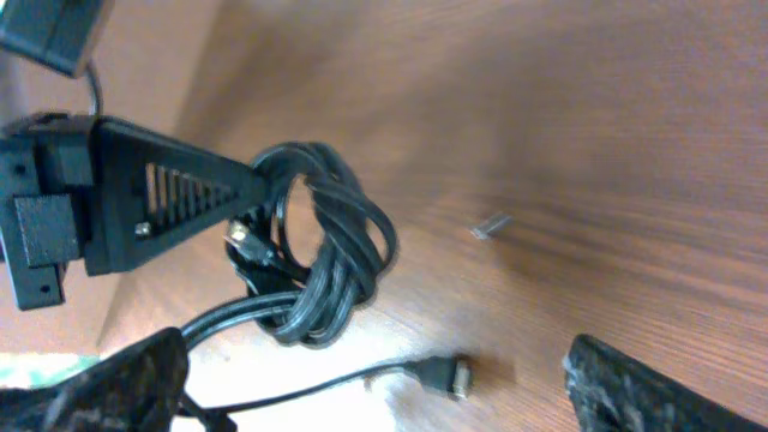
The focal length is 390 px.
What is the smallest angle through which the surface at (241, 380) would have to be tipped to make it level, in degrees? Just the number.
0
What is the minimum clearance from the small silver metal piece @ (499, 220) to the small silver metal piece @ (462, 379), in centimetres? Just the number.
7.2
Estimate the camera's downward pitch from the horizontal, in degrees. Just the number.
43
